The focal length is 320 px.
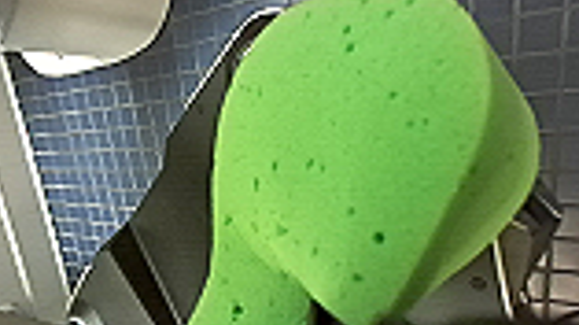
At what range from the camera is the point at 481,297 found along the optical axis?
0.777ft

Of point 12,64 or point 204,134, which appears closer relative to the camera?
point 204,134

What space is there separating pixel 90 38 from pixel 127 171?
33.4 cm

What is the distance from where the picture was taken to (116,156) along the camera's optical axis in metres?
0.808

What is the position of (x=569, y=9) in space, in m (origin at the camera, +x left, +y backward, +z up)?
(-0.353, -0.405, 0.193)

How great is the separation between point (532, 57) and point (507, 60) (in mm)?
29

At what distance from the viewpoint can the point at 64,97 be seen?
0.837 metres

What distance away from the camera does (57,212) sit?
3.227 feet

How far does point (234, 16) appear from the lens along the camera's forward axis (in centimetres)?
57.7

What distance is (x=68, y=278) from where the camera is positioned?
106.1cm

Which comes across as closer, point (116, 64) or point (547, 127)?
point (547, 127)

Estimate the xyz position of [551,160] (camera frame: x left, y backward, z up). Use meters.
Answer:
(-0.366, -0.450, 0.003)

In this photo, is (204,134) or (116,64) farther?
(116,64)

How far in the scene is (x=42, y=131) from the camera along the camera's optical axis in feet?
2.996

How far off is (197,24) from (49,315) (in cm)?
104.6

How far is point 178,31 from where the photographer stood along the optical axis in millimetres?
634

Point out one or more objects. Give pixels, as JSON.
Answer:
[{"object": "sponge", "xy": [355, 153]}]

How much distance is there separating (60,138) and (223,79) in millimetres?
835
